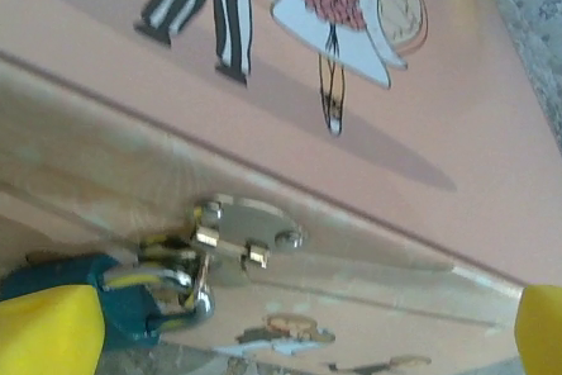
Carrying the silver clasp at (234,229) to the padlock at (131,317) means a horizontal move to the left in the frame.
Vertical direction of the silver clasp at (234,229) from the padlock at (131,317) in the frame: up
